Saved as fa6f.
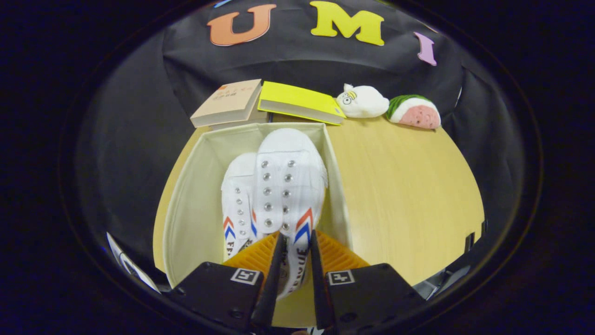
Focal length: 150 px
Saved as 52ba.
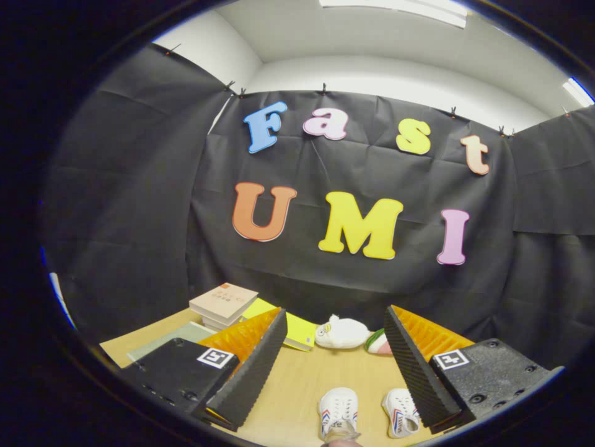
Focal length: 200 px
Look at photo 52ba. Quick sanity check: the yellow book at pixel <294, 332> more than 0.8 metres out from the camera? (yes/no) no
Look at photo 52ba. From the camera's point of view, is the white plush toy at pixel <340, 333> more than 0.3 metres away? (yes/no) yes
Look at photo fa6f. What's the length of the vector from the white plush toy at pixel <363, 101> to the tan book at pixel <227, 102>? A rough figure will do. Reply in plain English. About 0.41 metres.
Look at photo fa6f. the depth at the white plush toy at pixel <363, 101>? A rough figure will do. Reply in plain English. The camera is 0.41 metres from the white plush toy at pixel <363, 101>.
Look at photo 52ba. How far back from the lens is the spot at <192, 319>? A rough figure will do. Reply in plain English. 0.59 metres.
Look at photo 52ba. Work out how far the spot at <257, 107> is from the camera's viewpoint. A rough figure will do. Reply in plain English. That's 1.07 metres.
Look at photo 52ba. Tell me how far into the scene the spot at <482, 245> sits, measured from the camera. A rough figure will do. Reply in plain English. 0.68 metres, roughly.
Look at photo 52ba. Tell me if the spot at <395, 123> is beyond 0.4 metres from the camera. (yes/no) yes
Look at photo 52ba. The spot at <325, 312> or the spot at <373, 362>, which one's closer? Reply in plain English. The spot at <373, 362> is in front.
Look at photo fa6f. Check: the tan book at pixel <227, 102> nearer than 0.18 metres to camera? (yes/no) no
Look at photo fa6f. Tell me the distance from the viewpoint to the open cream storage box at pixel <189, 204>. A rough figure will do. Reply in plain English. It's roughly 0.15 metres from the lens.
